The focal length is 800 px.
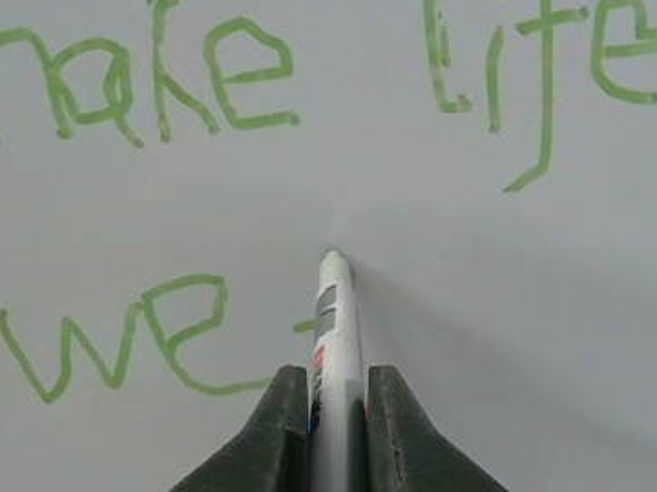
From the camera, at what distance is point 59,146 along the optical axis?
218mm

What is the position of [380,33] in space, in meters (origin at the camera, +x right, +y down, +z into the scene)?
(0.013, -0.053, 0.202)

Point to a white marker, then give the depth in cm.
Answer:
(334,379), 14.4 cm

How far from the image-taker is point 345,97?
20.8cm

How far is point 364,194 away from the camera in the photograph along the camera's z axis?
0.710 ft

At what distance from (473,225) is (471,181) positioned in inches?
0.49

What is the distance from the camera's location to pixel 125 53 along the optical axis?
0.208 meters

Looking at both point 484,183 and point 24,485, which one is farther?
point 24,485

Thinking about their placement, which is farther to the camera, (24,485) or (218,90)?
(24,485)

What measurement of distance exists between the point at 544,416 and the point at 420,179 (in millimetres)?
83

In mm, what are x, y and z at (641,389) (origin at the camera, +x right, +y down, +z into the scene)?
(93, 43, 230)

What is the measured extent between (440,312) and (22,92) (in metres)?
0.128

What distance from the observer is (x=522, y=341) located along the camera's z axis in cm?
22.8

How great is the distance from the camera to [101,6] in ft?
0.672

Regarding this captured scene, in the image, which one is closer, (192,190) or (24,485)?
(192,190)

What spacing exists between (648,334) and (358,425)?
0.130 m

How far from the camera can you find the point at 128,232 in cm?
22.4

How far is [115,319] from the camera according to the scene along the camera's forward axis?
0.768 ft
